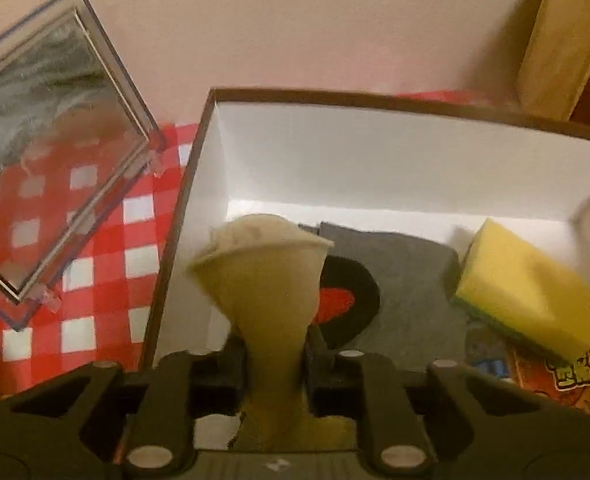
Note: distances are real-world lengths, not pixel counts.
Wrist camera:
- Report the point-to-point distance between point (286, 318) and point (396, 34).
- That's roughly 38.6 centimeters.
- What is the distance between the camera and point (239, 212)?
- Point (239, 212) sits about 35.7 centimeters away.
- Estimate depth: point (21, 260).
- I'd estimate 27.9 centimeters.
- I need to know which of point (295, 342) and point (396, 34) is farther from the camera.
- Looks like point (396, 34).
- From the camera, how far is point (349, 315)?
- Somewhere near 28.8 centimeters.
